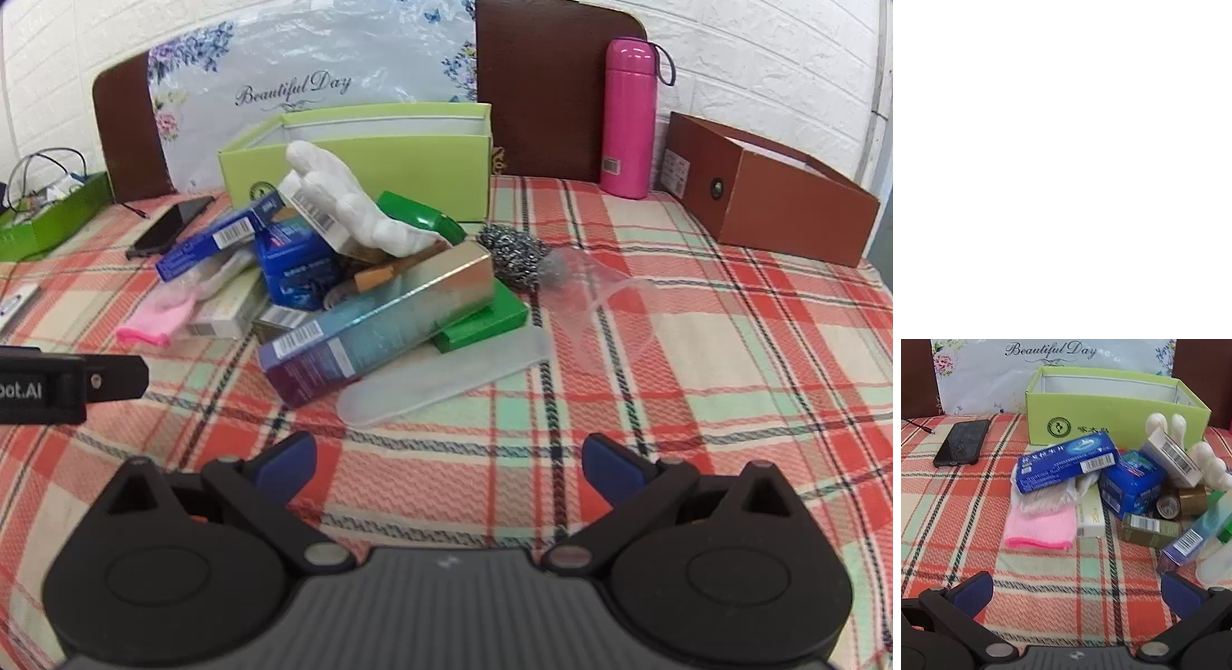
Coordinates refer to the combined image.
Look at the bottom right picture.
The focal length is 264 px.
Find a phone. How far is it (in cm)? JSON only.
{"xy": [964, 443], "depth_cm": 38.8}
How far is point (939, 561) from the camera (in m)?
0.24
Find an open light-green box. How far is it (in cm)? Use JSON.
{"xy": [1115, 411], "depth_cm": 35.1}
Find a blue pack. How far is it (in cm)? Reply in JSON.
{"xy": [1130, 482], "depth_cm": 25.9}
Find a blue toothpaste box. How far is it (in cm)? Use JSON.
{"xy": [1067, 462], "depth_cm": 26.3}
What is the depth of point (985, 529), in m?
0.28
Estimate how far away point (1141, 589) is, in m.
0.23
